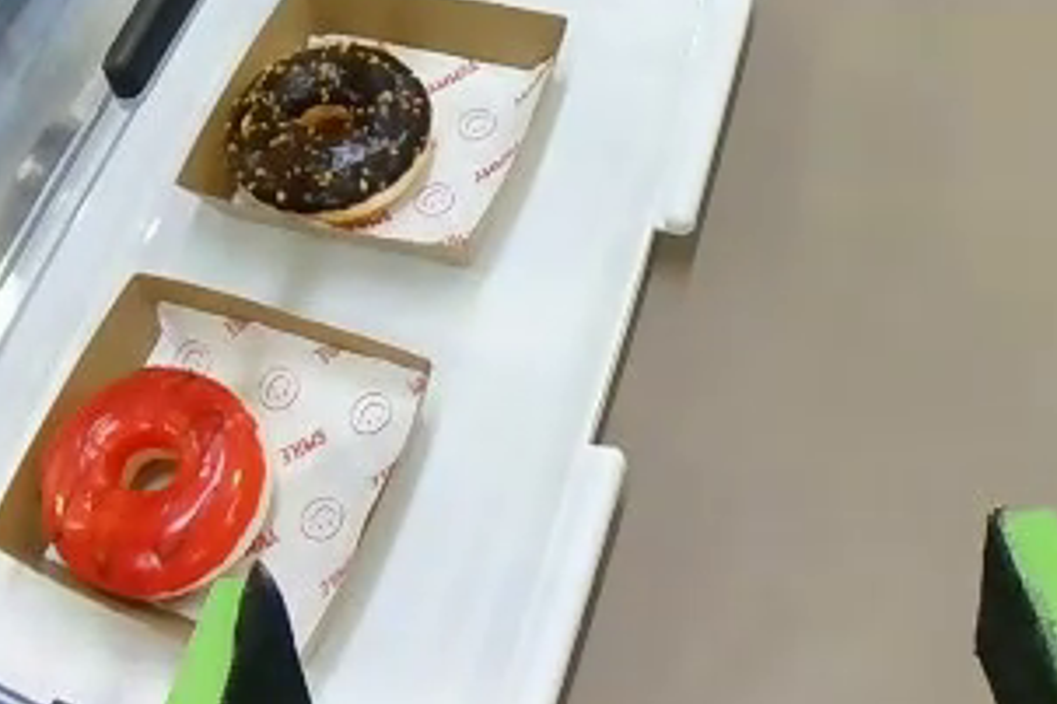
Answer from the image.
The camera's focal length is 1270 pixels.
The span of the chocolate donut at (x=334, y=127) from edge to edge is 8.9 cm.
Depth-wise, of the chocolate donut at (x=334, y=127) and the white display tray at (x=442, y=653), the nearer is the white display tray.
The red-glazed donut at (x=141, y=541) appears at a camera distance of 43.9 cm.
